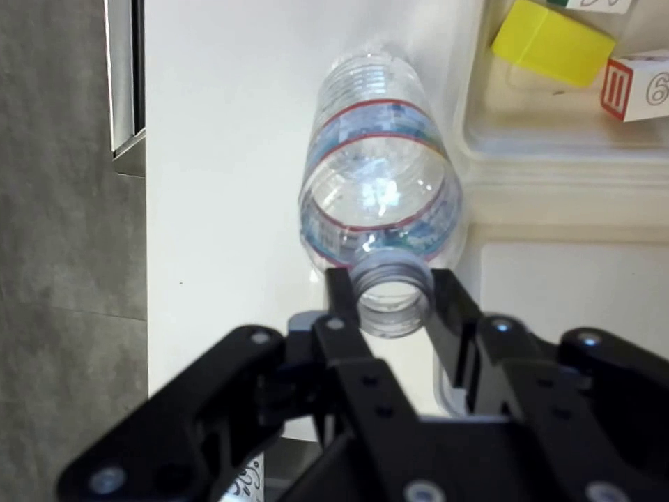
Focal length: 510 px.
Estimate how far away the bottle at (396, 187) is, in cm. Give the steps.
True size ≈ 5.8 cm
Opposite edges: (300, 225), (452, 166)
Size in the image = sqrt((452 - 300)^2 + (225 - 166)^2) = 163 px
Distance = focal length * true size / size in the image = 510 * 5.8 / 163 = 18.1 cm
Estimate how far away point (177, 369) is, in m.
0.448
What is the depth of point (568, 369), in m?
0.112
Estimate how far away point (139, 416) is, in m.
0.094
